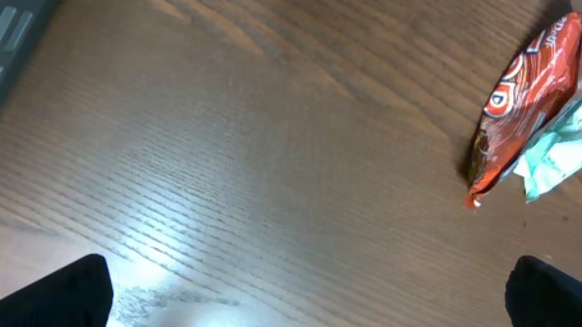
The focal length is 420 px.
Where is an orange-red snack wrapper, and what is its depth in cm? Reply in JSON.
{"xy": [541, 84], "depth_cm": 31.0}
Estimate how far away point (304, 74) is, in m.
0.316
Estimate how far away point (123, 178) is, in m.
0.307
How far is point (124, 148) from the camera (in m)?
0.305
